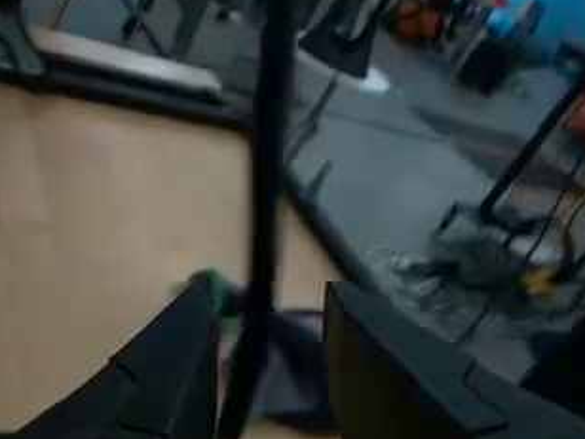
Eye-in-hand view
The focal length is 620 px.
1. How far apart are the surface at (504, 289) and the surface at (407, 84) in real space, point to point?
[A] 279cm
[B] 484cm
A
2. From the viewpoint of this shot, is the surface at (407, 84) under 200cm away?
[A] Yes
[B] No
B
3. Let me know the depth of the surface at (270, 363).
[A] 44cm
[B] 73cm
A
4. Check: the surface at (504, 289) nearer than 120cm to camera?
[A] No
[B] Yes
A
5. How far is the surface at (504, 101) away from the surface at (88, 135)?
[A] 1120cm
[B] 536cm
B
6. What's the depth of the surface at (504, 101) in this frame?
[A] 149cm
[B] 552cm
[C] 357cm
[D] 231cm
B
